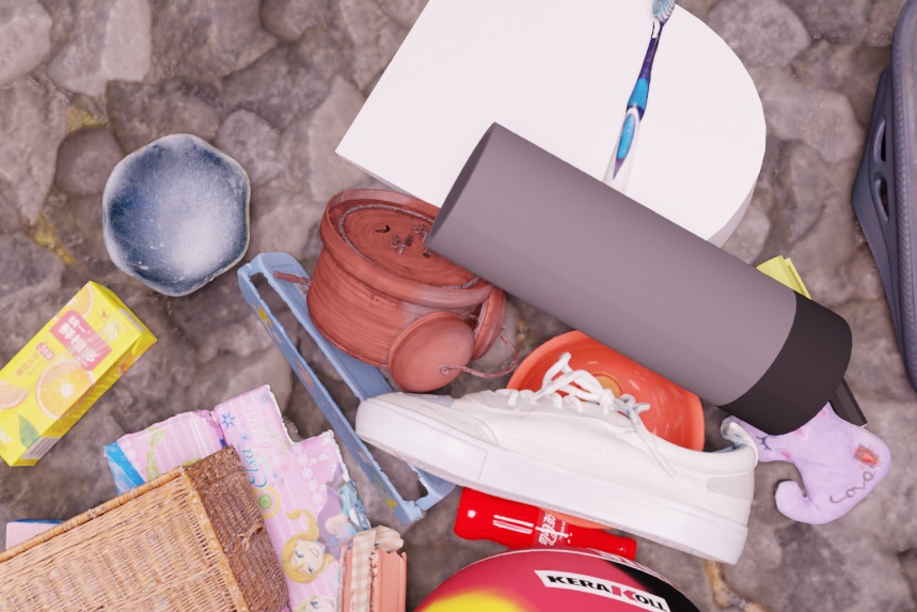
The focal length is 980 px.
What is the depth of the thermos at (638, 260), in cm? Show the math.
Edge pixels: (455, 182), (835, 395)
Physical span across the line of sight ≈ 25.9 cm
Span in the image = √((835 - 455)² + (395 - 182)²) = 436 px
Distance = focal length × physical span / span in the image = 980 × 25.9 / 436 = 58.2 cm
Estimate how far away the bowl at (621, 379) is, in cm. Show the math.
Edge pixels: (520, 361), (705, 424)
Physical span across the line of sight ≈ 13.0 cm
Span in the image = √((705 - 520)² + (424 - 361)²) = 195 px
Distance = focal length × physical span / span in the image = 980 × 13.0 / 195 = 65.3 cm
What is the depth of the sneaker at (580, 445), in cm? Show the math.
Edge pixels: (362, 402), (749, 516)
Physical span across the line of sight ≈ 24.4 cm
Span in the image = √((749 - 362)² + (516 - 402)²) = 403 px
Distance = focal length × physical span / span in the image = 980 × 24.4 / 403 = 59.3 cm
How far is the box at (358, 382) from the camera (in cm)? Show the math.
Edge pixels: (254, 257), (431, 505)
Physical span across the line of sight ≈ 20.9 cm
Span in the image = √((431 - 254)² + (505 - 257)²) = 305 px
Distance = focal length × physical span / span in the image = 980 × 20.9 / 305 = 67.2 cm
